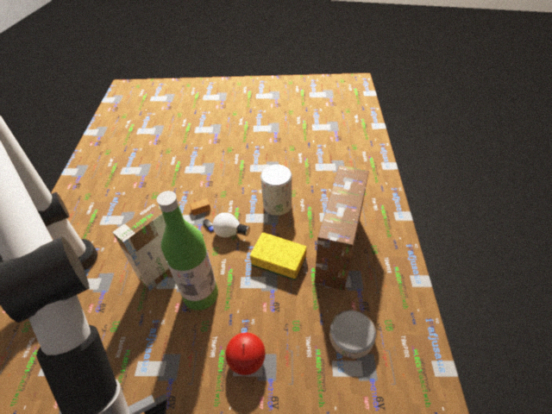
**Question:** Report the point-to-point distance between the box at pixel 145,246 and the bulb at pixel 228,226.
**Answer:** 20.2 cm

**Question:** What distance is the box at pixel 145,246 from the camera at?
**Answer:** 76.6 cm

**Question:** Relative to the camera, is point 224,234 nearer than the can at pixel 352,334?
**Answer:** No

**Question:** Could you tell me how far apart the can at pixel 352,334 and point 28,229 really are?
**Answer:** 56.5 cm

